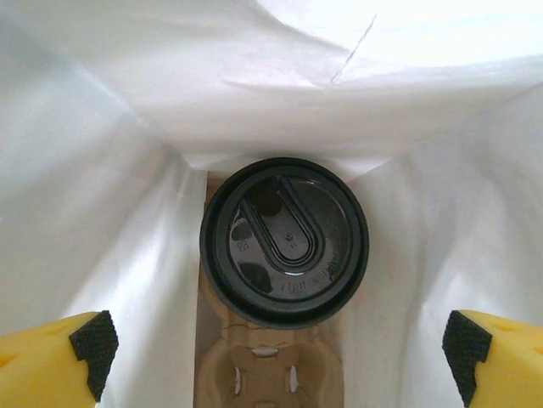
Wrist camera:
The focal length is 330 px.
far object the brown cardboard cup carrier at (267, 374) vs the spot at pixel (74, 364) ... brown cardboard cup carrier at (267, 374)
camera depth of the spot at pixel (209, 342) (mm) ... 274
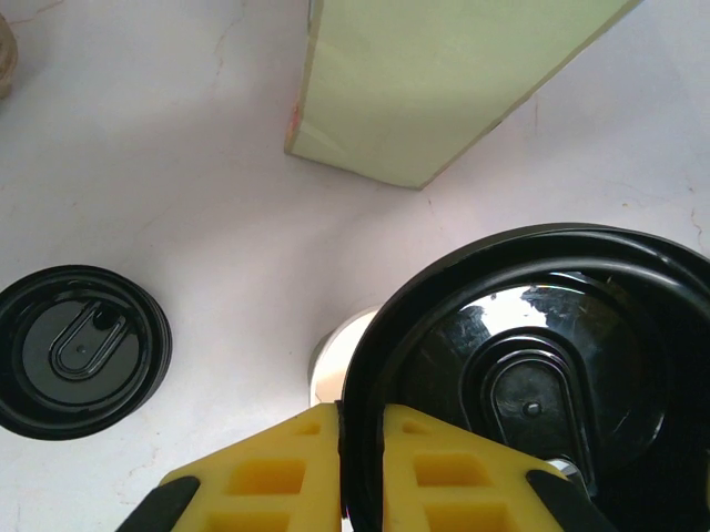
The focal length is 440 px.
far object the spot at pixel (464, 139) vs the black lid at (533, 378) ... spot at pixel (464, 139)
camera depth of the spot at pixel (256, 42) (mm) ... 331
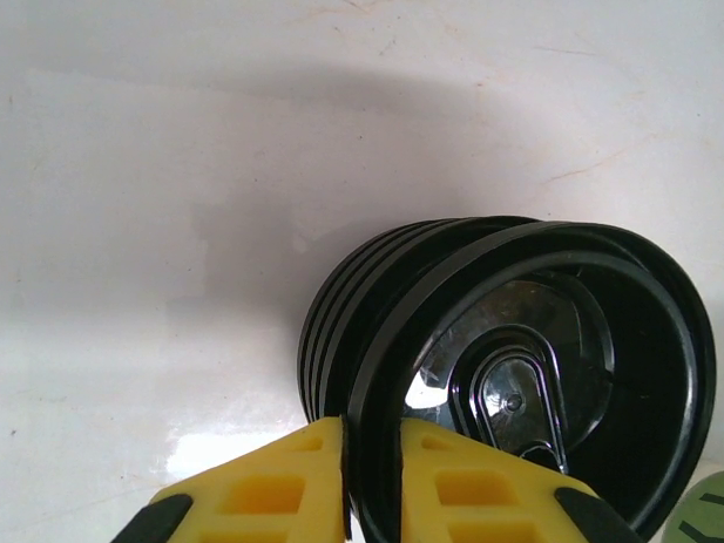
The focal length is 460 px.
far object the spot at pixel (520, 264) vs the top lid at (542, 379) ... top lid at (542, 379)
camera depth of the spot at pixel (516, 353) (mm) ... 119
